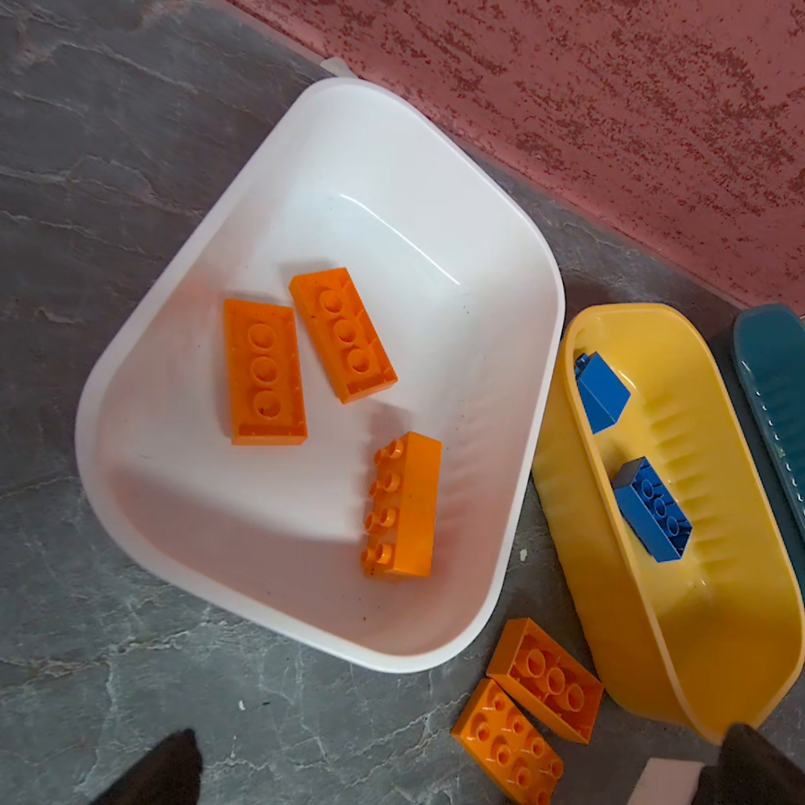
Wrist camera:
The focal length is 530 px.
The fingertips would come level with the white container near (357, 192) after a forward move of 27.6 cm.
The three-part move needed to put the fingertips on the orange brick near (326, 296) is 6.5 cm left, 3.4 cm up and 22.0 cm forward.
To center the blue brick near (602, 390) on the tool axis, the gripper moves 9.9 cm right and 3.3 cm down.
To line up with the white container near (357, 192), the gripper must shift left.
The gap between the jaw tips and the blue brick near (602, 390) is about 28.9 cm.
